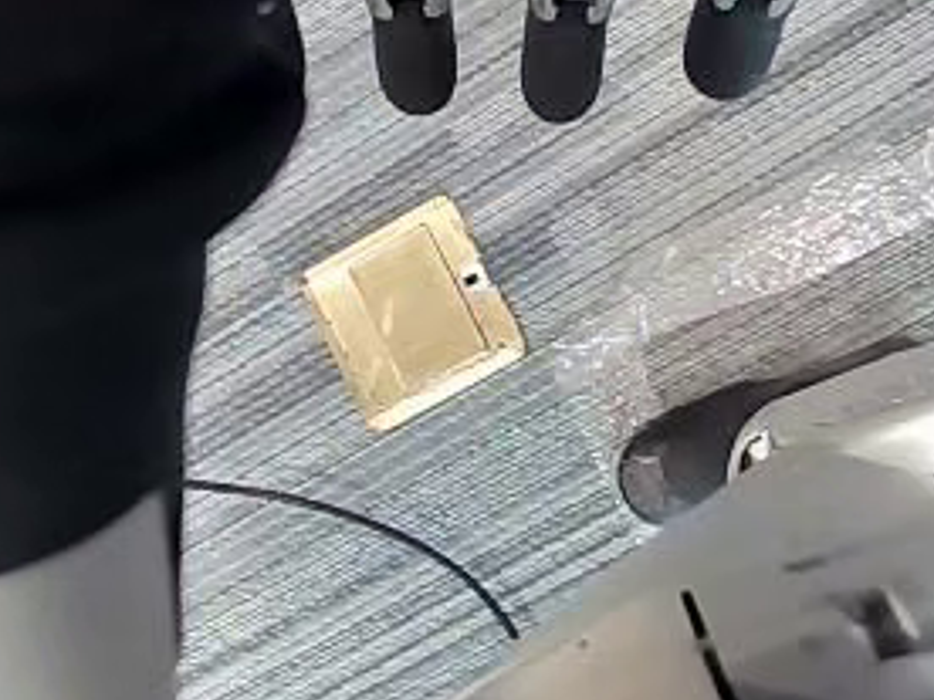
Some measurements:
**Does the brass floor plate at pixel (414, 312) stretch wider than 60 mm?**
yes

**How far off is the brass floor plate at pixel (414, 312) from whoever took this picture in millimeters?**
approximately 630 mm

